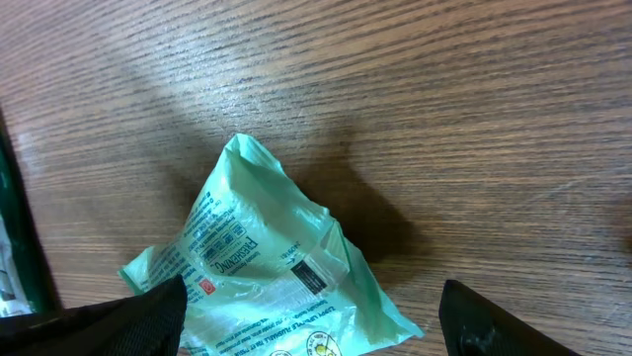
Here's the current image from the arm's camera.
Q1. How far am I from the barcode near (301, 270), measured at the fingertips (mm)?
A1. 8 mm.

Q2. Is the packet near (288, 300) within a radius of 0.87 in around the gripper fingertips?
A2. Yes.

